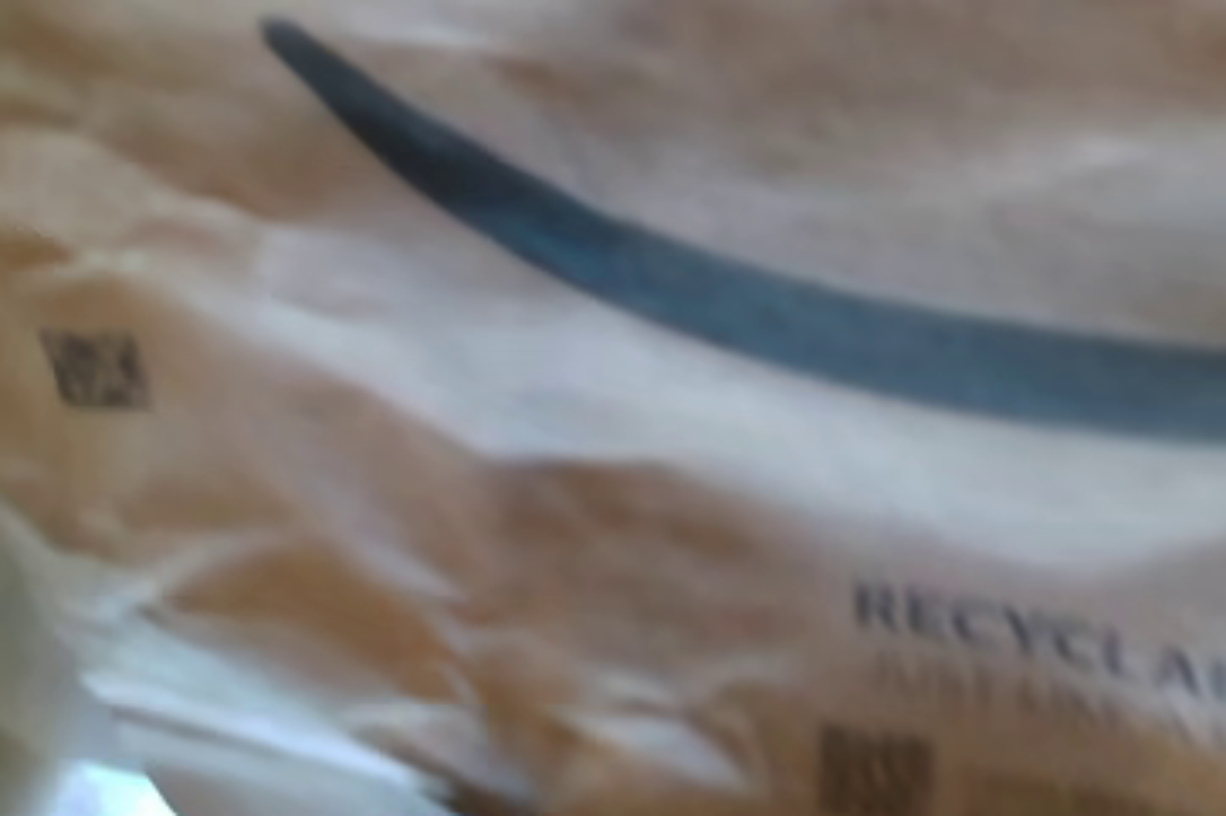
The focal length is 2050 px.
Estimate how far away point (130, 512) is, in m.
0.41
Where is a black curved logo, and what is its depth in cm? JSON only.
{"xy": [916, 353], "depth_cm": 32.7}
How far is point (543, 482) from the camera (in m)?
0.38
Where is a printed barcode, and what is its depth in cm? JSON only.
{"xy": [875, 777], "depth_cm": 41.2}
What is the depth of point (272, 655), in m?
0.43
